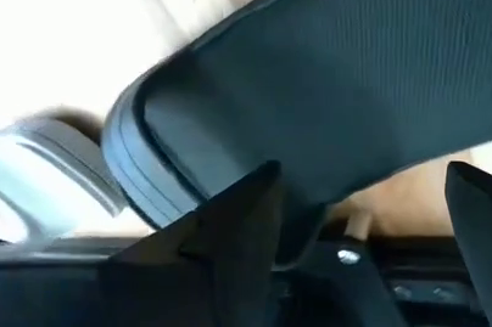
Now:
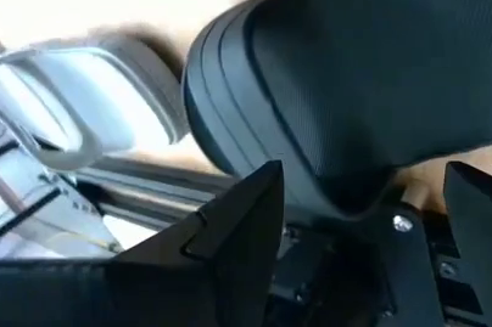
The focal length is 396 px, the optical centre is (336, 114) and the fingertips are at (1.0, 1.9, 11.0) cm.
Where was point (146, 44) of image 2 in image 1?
[68, 123]
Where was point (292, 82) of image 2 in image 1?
[210, 140]
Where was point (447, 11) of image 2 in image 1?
[329, 54]
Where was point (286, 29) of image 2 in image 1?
[184, 93]
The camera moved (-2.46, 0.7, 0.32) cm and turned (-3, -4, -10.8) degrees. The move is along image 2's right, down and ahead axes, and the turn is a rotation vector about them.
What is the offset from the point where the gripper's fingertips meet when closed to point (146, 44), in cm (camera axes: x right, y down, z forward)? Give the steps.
Same point in image 1: (68, 123)
Lens distortion: small
With the camera's turn undone = (68, 123) rotated by (3, 4, 10.8) degrees = (110, 57)
Shift in x = 110 - 146 = -36 px
Pixels from centre = 110 - 336 = -226 px
Depth = (focal length × move right - pixels from centre × move ahead) / shift = (396 × (-2.46) - (-226) × 0.32) / (-36) = (-974.16 - (-72.32)) / (-36) = -901.84 / (-36) = 25.1 cm
Right of the camera = (x - centre x) × depth / focal length = (146 - 336) × 25.1 / 396 = -12.0 cm
Down from the camera = (y - centre y) × depth / focal length = (44 - 114) × 25.1 / 396 = -4.4 cm
From the fingertips = (right, down, depth) - fingertips = (-12.0, -4.4, 25.1) - (1.0, 1.9, 11.0) = (-13.0, -6.3, 14.1) cm
Would the fingertips close on that exact spot? no
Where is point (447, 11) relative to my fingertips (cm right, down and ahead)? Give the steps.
Same point in image 1: (329, 54)
Lens distortion: small
With the camera's turn undone = (329, 54) rotated by (3, 4, 10.8) degrees = (370, 35)
Shift in x = 370 - 447 = -77 px
Pixels from centre = 370 - 336 = 34 px
Depth = (focal length × move right - pixels from centre × move ahead) / shift = (396 × (-2.46) - 34 × 0.32) / (-77) = (-974.16 - 10.88) / (-77) = -985.04 / (-77) = 12.8 cm
Right of the camera = (x - centre x) × depth / focal length = (447 - 336) × 12.8 / 396 = 3.6 cm
Down from the camera = (y - centre y) × depth / focal length = (11 - 114) × 12.8 / 396 = -3.3 cm
From the fingertips = (right, down, depth) - fingertips = (3.6, -3.3, 12.8) - (1.0, 1.9, 11.0) = (2.6, -5.2, 1.8) cm
Would the fingertips close on that exact spot? no
